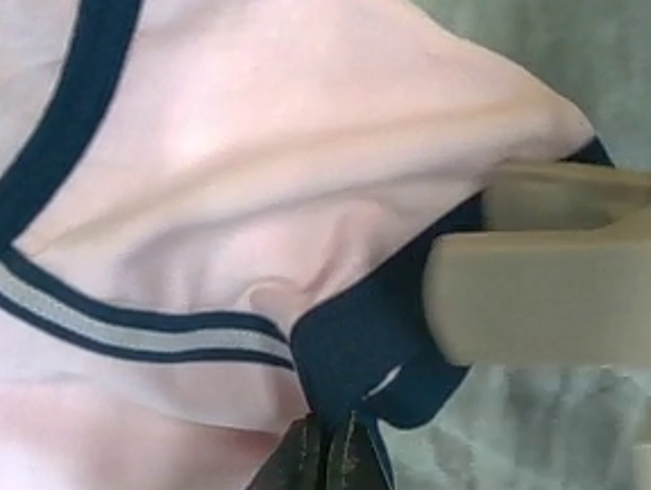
The 3D distance between the spot at (311, 264) and the spot at (246, 69) comes to 3.3cm.
The spot at (246, 69) has a depth from the camera of 14.5cm.
In this image, the depth of the spot at (475, 173) is roughly 14.7cm.
From the lens, the spot at (311, 264) is about 15.0cm away.
The z-distance from the camera to the spot at (572, 470) is 18.1cm.
In the real scene, the spot at (78, 441) and the spot at (572, 470) are separated by 9.9cm, point to point.
Relative to the camera, the spot at (78, 441) sits at a depth of 15.5cm.
